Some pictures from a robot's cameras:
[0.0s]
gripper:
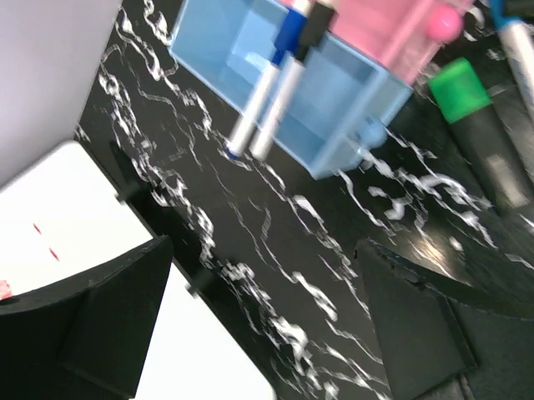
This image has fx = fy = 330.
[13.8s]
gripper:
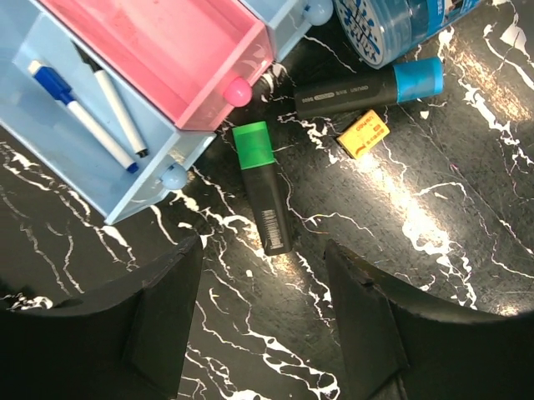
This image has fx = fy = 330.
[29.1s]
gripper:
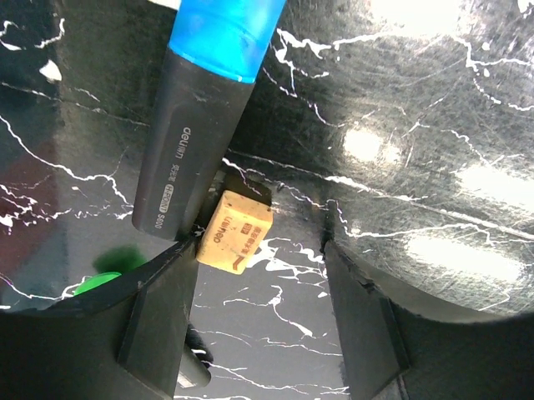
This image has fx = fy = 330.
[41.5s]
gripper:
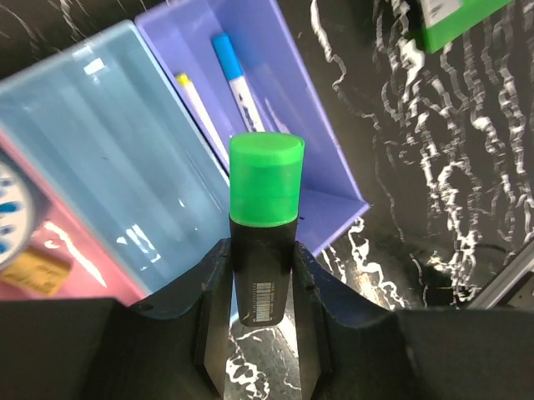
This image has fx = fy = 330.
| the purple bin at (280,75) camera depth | 216 millimetres |
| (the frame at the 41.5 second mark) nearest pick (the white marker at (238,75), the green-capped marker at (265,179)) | the green-capped marker |
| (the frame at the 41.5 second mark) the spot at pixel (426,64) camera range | 329 millimetres |
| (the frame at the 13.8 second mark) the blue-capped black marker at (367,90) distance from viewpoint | 233 millimetres |
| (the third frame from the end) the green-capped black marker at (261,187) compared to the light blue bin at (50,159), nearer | the light blue bin |
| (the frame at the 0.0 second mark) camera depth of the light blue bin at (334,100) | 267 millimetres |
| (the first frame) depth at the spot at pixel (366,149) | 258 millimetres |
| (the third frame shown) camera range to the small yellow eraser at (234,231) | 130 millimetres |
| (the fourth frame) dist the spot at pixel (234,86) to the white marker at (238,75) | 8 millimetres |
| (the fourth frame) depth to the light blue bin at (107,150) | 217 millimetres |
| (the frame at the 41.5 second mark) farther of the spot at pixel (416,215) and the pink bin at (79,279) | the spot at pixel (416,215) |
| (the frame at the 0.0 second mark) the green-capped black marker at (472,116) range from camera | 209 millimetres |
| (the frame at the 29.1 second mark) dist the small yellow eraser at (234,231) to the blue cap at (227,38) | 70 millimetres |
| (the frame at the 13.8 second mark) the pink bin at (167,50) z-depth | 249 millimetres |
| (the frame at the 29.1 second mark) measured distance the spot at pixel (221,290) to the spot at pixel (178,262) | 64 millimetres |
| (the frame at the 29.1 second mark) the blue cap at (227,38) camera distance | 88 millimetres |
